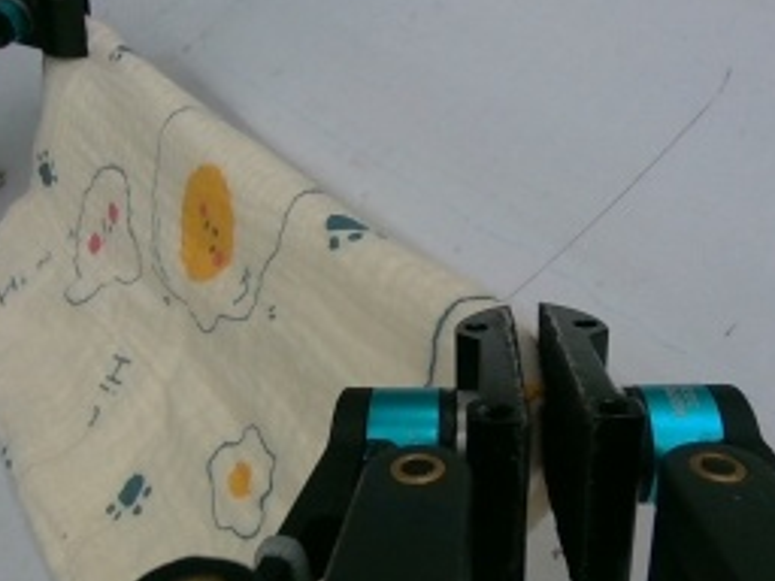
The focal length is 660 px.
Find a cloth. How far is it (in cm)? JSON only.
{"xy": [180, 352], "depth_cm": 22.7}
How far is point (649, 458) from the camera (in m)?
0.079
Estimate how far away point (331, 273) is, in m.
0.171
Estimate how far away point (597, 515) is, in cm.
7.9
